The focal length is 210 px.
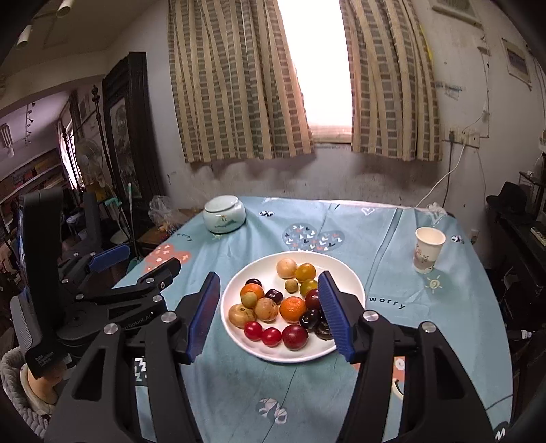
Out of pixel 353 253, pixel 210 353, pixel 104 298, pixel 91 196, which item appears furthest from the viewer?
pixel 91 196

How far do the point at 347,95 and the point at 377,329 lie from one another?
3.665ft

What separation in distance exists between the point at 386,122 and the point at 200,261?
0.895 m

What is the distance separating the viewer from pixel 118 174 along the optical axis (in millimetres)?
1526

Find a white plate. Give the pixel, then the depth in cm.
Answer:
[345, 273], 38.8 cm

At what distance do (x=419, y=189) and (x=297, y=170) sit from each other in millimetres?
715

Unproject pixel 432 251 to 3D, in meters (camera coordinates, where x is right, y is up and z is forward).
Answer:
(0.326, -0.059, 0.327)

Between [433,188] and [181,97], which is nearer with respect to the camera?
[433,188]

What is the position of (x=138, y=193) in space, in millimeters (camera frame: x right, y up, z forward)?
(-1093, 244, 1481)

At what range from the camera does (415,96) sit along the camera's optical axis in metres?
0.617

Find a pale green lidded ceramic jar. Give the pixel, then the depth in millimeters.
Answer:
[224, 211], 611 millimeters

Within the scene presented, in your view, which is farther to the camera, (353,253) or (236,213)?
(236,213)

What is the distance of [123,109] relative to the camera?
118.7 cm

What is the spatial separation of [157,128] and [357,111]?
1444 millimetres

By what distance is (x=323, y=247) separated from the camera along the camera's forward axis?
0.512 metres

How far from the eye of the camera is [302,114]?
955 mm

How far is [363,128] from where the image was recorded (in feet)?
2.728

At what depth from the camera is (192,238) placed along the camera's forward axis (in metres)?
0.625

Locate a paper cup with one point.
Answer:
[427, 249]

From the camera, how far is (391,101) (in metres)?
0.669
